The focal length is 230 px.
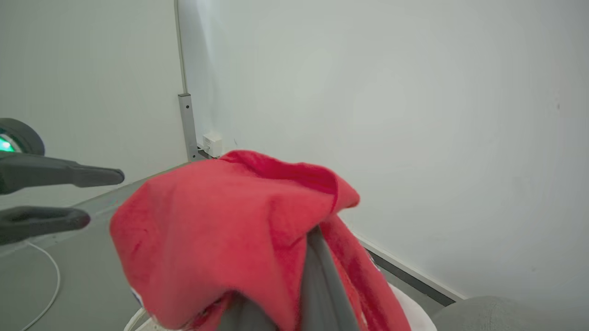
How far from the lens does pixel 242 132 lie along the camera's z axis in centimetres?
102.6

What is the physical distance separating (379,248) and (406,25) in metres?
0.618

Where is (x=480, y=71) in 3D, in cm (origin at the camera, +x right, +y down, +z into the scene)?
(36.4, -21.8, 42.3)

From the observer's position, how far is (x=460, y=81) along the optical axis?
0.451 meters

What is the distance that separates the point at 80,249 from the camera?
0.647 meters

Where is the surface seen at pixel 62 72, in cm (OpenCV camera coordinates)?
(-57.7, -27.4, 52.6)

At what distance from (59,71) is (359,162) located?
0.820 meters

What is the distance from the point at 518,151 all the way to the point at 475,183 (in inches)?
3.99

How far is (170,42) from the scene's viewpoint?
694 millimetres

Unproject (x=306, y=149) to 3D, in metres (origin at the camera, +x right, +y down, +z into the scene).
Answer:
(0.043, -0.119, 0.804)

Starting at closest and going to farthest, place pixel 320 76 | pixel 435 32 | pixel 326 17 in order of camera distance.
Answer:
1. pixel 435 32
2. pixel 326 17
3. pixel 320 76

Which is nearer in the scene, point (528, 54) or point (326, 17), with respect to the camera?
point (528, 54)

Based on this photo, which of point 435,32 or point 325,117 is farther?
point 325,117

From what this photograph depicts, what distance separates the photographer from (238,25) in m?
0.803

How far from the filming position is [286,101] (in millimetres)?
786

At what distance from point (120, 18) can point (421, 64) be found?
30.51 inches

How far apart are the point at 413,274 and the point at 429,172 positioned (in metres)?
0.329

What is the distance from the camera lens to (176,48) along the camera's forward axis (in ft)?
2.334

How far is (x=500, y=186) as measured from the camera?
18.29 inches

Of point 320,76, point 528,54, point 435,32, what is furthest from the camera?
point 320,76

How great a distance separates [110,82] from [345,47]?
0.661 metres

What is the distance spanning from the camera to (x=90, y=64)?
57.0 cm

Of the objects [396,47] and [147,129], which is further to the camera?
[147,129]
